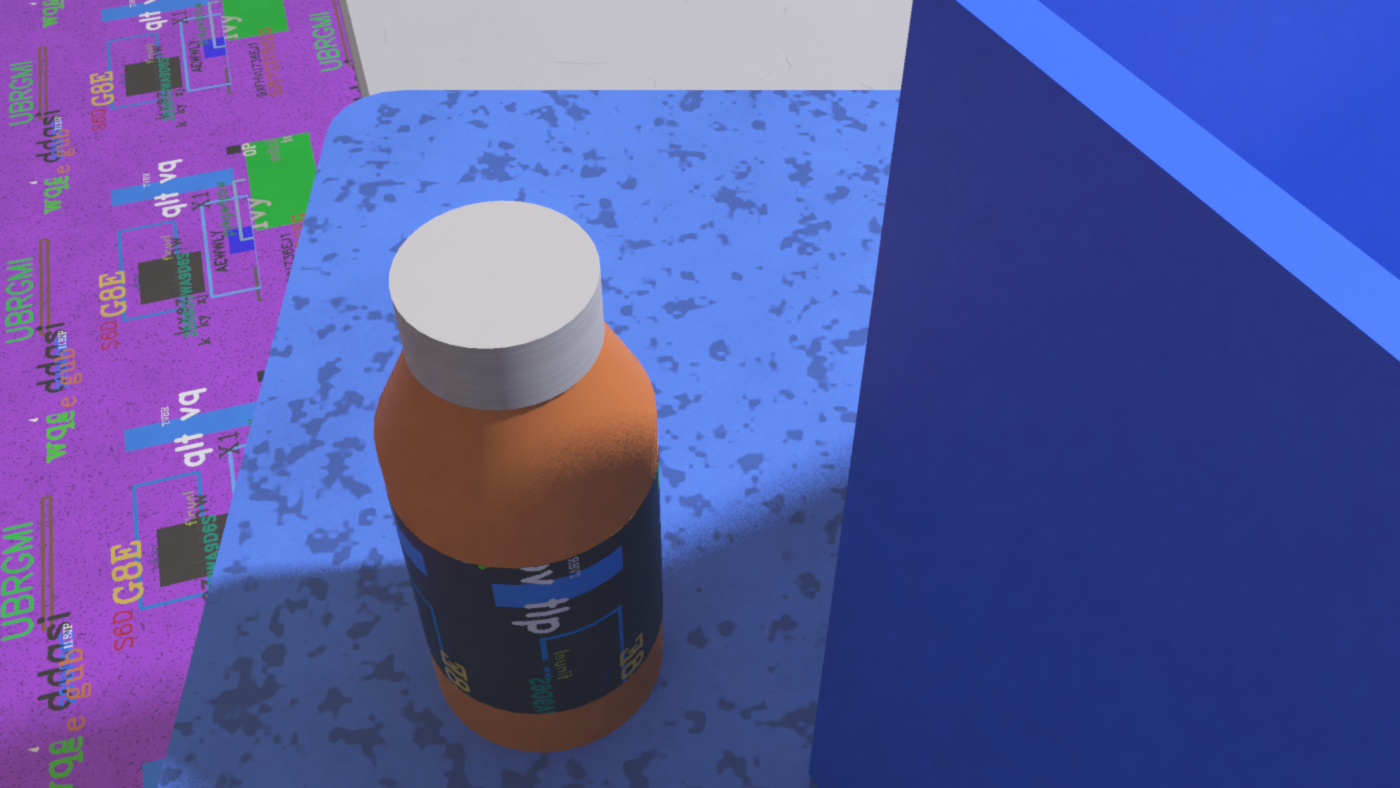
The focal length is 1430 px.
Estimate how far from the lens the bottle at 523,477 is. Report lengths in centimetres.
21.0cm.

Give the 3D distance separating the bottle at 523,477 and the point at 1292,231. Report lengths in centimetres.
Estimated: 12.4cm.

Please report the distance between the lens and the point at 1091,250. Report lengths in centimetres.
That's 13.0cm.

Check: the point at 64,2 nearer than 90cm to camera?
no

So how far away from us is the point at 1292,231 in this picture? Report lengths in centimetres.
11.3cm from the camera.

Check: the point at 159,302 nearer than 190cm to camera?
yes

